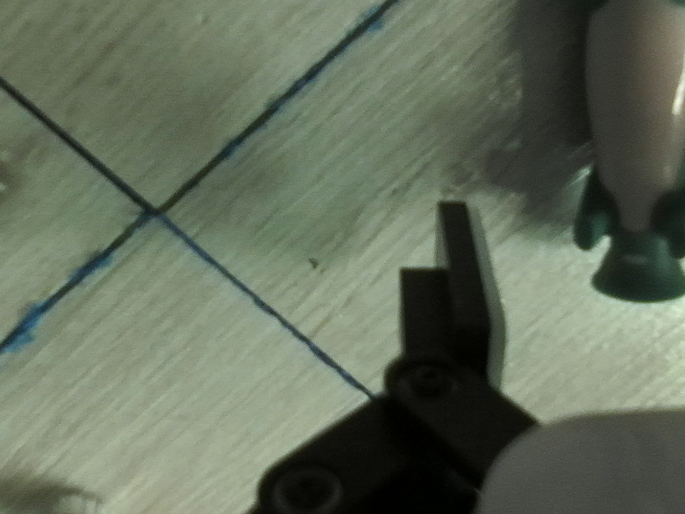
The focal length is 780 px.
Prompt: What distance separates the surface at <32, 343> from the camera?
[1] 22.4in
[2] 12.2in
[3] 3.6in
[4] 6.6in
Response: [4] 6.6in

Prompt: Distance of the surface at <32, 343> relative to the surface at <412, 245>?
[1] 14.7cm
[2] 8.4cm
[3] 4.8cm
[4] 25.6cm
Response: [2] 8.4cm

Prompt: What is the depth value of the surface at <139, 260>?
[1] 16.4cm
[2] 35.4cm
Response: [1] 16.4cm

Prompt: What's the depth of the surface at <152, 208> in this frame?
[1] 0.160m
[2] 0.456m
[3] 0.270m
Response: [1] 0.160m

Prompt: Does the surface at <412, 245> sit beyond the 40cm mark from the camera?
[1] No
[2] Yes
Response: [1] No

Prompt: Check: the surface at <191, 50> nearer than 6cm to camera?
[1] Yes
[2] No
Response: [2] No

